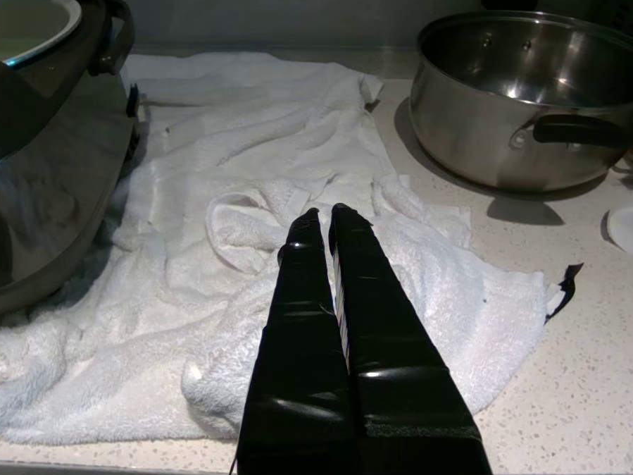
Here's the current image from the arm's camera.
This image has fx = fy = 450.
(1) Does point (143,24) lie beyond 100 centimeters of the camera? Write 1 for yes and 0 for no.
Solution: 0
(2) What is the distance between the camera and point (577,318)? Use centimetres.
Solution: about 38.8 centimeters
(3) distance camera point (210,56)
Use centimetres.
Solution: about 68.7 centimeters
